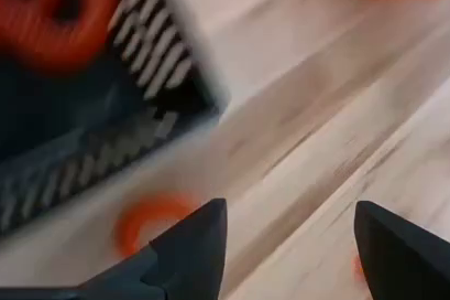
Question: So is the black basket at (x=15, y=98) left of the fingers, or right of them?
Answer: I'm going with left.

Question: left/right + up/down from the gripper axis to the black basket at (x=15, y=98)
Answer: Shift 4.6 inches left and 1.1 inches up.

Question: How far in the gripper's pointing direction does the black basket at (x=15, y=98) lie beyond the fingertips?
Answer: The black basket at (x=15, y=98) is 2.1 inches ahead.

